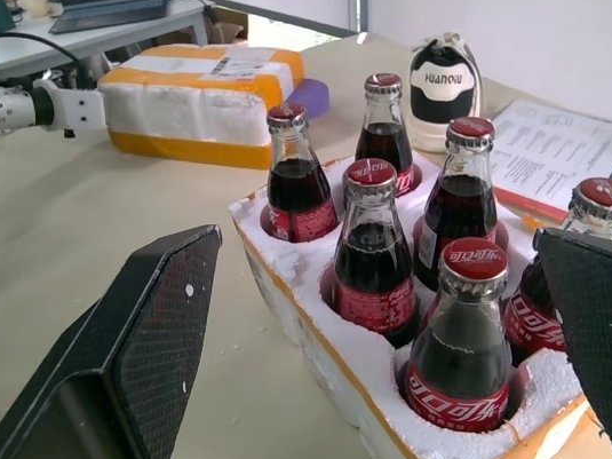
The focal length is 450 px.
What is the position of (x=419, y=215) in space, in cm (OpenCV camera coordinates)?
(8.3, -1.0, 33.0)

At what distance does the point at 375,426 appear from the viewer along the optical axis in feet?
0.77

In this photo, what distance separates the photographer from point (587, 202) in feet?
0.68

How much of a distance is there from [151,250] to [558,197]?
46.1cm

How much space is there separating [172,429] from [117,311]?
2.3 centimetres

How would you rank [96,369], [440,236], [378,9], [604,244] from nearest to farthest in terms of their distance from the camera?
[96,369], [604,244], [440,236], [378,9]

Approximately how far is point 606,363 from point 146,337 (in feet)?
0.25

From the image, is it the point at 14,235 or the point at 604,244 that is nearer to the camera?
the point at 604,244

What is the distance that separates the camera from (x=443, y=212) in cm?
28.4

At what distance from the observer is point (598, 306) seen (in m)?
0.08

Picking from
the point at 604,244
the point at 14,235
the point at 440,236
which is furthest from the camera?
the point at 14,235

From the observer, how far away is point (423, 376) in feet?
0.68

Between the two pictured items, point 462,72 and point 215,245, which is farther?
point 462,72

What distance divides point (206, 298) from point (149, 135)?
1.777 ft

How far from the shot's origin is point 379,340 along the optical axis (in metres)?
0.25

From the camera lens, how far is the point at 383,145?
1.113 feet

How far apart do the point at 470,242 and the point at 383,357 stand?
0.09 metres

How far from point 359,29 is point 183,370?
3.409 feet

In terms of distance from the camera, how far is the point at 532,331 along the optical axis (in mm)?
240

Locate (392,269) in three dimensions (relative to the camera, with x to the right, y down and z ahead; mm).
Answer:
(48, 22, 251)

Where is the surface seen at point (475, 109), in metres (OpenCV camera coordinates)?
(0.211, -0.150, 0.556)

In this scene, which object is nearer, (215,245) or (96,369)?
(96,369)

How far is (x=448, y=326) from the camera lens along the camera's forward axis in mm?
191
